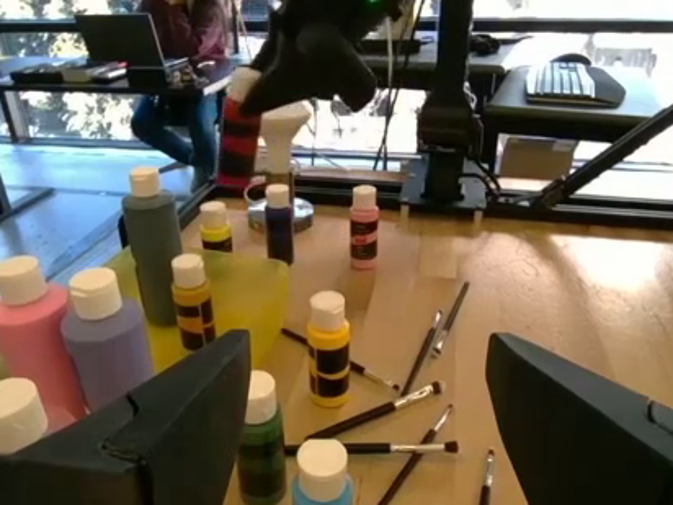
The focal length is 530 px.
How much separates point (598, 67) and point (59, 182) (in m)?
3.026

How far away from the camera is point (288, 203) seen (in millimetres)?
634

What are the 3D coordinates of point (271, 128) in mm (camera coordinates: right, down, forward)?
(-85, -162, 693)

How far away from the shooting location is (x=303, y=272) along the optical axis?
65.1 centimetres

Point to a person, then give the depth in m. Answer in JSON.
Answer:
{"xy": [180, 28], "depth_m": 2.432}

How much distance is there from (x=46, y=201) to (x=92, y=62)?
1.141 meters

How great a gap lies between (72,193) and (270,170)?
9.159 ft

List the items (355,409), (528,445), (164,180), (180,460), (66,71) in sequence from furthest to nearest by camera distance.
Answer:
(164,180) > (66,71) > (355,409) > (528,445) > (180,460)

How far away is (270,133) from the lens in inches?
27.55

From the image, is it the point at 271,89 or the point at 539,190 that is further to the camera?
the point at 539,190

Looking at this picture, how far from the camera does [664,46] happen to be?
306.8cm

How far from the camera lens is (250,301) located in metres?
0.562

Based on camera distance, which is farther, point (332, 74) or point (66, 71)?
point (66, 71)

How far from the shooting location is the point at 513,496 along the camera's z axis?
372 mm

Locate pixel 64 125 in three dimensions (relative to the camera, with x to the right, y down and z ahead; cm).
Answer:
(-187.9, -87.9, 357.9)

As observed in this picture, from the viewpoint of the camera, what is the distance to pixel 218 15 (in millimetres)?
2525

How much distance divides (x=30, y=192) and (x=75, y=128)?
0.691 metres

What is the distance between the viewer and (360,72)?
359 mm
